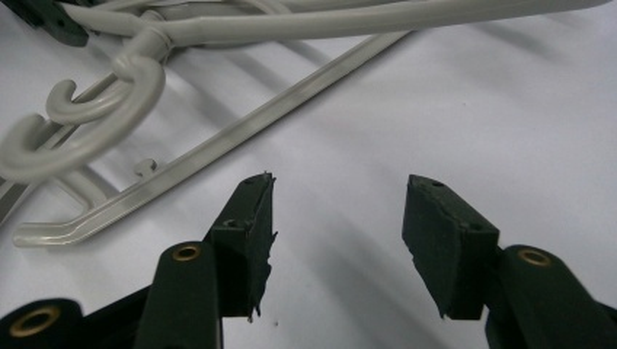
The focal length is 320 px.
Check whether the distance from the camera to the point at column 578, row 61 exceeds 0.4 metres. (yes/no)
No

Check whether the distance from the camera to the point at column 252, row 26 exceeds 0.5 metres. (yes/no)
No

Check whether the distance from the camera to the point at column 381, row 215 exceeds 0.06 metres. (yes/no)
Yes

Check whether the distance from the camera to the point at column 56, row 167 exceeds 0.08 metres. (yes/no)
Yes

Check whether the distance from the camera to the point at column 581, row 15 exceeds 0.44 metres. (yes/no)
No

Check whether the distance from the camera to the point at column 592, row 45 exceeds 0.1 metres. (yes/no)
Yes

